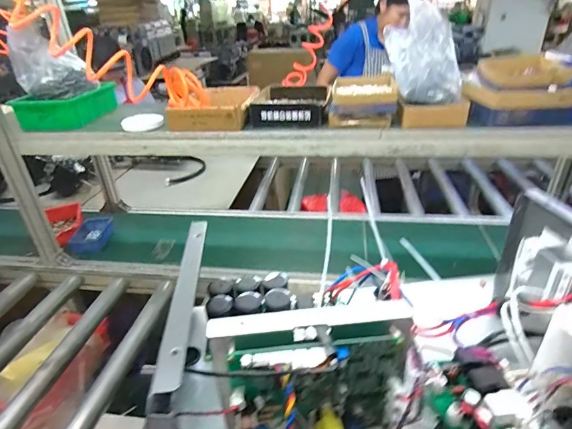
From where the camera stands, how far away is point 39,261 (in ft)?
3.703

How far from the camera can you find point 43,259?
44.78 inches

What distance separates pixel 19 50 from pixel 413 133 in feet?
3.104

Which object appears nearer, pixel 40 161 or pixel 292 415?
pixel 292 415

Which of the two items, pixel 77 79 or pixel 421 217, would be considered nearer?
pixel 77 79

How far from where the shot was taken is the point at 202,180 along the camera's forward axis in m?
1.729

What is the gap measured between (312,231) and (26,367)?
92.0 centimetres

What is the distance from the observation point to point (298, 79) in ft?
5.465

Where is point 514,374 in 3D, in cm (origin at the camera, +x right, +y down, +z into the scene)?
(23.1, 16.2, 37.5)

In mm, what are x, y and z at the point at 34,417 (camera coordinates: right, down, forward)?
(-583, 471, 846)

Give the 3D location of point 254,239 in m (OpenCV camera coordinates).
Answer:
(-0.106, 0.086, 1.242)

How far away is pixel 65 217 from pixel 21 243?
284mm

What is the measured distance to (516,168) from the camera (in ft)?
5.623

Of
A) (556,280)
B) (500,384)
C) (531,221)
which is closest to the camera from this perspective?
(500,384)

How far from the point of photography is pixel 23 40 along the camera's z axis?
88.0 cm

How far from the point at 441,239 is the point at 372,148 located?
0.574m

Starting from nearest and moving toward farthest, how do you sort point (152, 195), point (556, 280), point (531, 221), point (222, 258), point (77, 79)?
point (556, 280) → point (531, 221) → point (77, 79) → point (222, 258) → point (152, 195)

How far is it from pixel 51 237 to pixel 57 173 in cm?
64.5

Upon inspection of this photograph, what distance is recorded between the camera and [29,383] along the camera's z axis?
77.8 centimetres

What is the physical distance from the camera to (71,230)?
1209 millimetres

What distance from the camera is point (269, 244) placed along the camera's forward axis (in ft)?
4.033

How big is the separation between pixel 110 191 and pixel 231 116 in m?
0.779

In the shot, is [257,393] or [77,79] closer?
[257,393]
